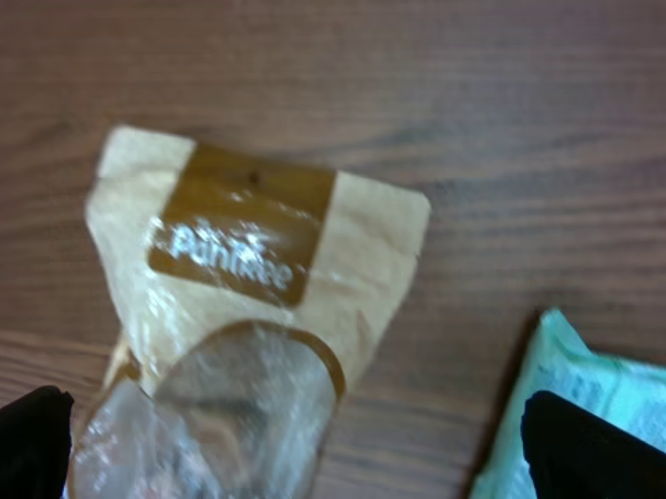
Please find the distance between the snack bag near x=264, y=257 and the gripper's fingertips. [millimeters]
104
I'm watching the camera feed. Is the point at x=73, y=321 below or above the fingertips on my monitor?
above
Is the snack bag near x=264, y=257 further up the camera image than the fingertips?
yes
